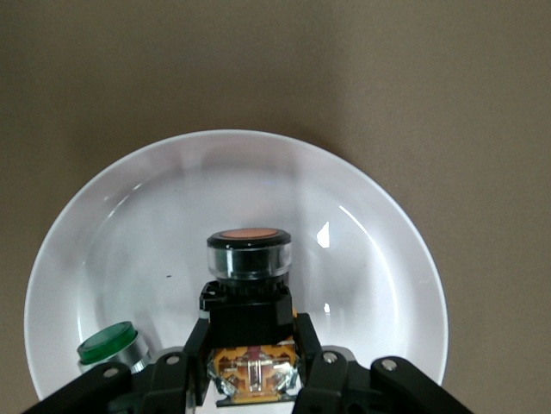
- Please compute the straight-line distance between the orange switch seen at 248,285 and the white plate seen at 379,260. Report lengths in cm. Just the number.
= 6.4
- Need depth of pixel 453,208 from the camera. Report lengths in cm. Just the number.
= 15.3
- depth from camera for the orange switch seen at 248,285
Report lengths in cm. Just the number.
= 12.5
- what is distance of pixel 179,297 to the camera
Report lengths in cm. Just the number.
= 15.7
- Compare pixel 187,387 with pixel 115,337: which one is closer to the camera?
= pixel 187,387
